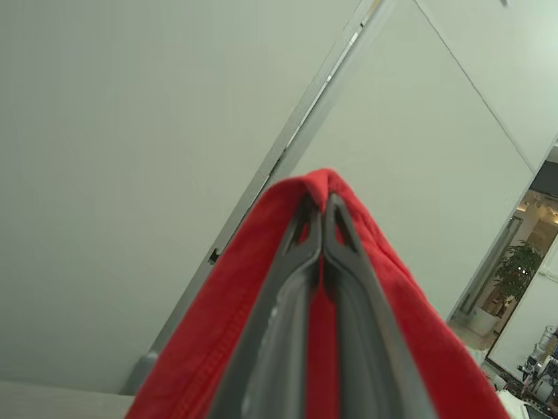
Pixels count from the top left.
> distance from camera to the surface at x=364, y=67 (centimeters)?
~64.3 cm
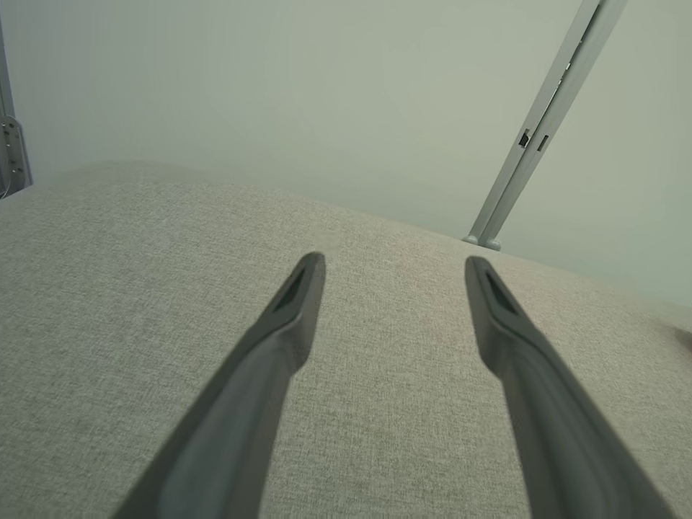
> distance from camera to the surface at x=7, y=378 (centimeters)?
~19.0 cm
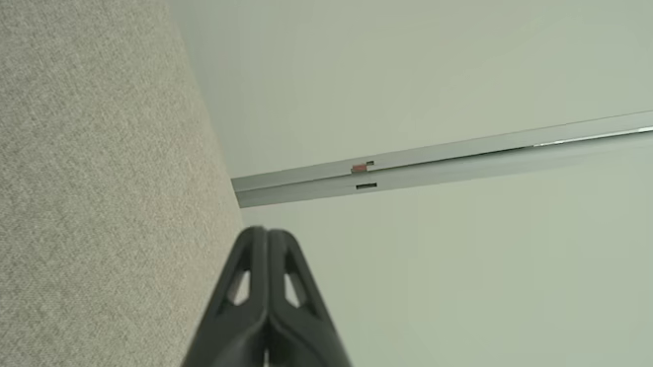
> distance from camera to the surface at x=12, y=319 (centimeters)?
~15.0 cm
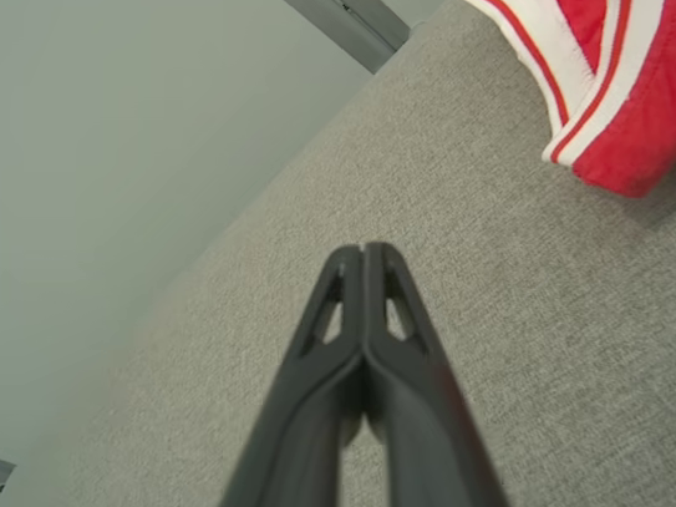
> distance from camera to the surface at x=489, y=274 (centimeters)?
~23.4 cm
